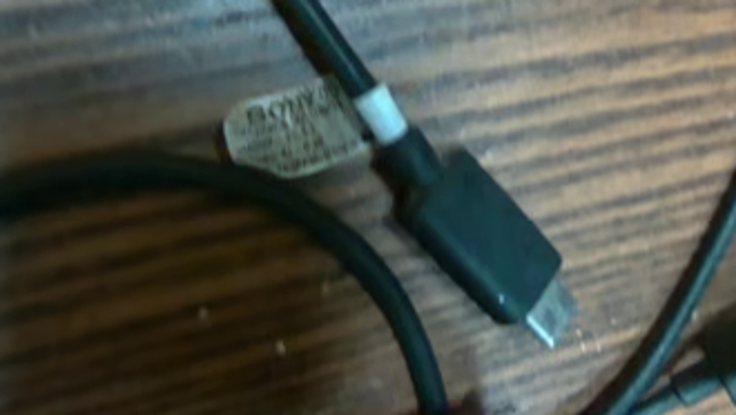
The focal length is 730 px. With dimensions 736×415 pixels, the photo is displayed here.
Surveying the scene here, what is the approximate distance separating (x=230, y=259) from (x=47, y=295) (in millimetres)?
20

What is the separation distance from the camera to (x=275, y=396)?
95mm

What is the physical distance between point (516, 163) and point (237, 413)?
0.048 m

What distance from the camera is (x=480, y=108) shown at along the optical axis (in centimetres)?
9.5

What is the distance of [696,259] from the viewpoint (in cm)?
10.5

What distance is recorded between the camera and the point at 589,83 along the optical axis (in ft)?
0.320

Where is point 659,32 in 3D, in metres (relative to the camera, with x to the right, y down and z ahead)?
(0.042, -0.025, 0.099)

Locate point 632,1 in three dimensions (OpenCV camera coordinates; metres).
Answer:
(0.037, -0.029, 0.097)

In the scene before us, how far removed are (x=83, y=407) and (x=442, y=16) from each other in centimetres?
6.3

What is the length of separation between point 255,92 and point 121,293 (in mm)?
28

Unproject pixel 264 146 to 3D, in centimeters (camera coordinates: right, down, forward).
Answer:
(-1.2, -0.7, 9.0)

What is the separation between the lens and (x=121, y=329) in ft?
0.295

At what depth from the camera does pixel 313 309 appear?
0.094 m

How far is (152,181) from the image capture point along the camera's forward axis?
8.7cm

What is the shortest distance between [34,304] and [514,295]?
54 mm

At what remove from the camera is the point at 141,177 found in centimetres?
8.7

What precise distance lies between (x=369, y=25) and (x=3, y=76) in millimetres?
40

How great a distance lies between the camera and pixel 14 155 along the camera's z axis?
0.279 ft
